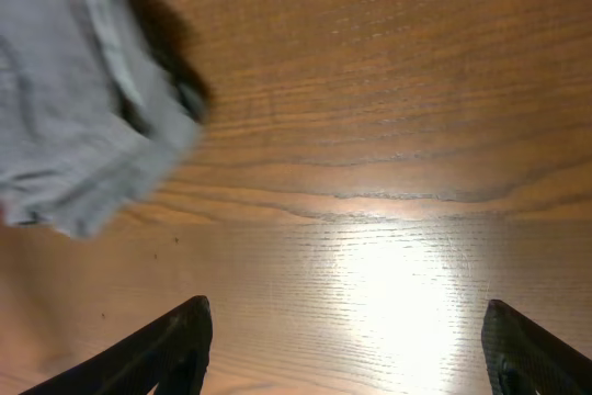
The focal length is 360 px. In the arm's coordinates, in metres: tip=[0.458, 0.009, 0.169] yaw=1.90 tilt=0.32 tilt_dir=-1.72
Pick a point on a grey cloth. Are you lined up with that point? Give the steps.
Grey cloth: at (81, 166)
Where the gripper would land: (418, 179)
Gap right in the image ≈ -0.337 m
Gap up in the image ≈ -0.013 m (measured parallel to the ground, though from here the point appears above the landing spot)
Image right, in the arm's axes = (cos(yaw), sin(yaw)) = (cos(1.90), sin(1.90)) = (-0.323, 0.946)
Image up, in the arm's axes = (-sin(yaw), cos(yaw)) = (-0.946, -0.323)
Move = gap right × image right + gap up × image up = -0.337 × (-0.323, 0.946) + (-0.013) × (-0.946, -0.323) = (0.121, -0.315) m
Target = tip + move = (0.458, 0.009) + (0.121, -0.315) = (0.579, -0.306) m
Distance to move = √(0.121² + (-0.315)²) = 0.337 m
Lined up (within 0.02 m)? 0.337 ≥ 0.02, so no
